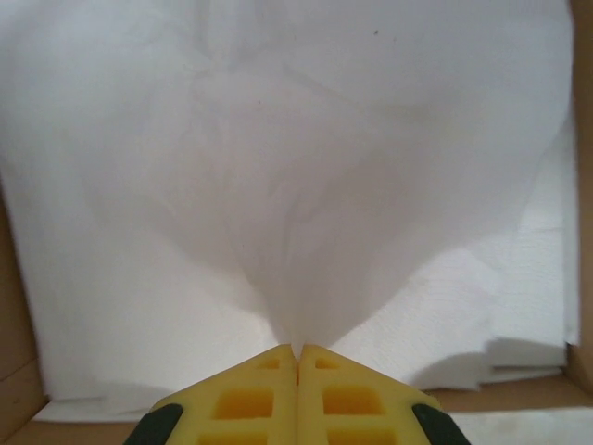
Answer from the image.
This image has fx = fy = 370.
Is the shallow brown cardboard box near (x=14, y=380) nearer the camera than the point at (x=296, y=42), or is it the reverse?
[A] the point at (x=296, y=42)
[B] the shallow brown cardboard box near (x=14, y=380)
A
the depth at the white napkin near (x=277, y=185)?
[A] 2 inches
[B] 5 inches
B
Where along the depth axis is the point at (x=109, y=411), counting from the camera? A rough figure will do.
6 inches
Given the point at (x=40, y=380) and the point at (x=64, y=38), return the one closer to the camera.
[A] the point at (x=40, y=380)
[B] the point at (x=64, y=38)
B
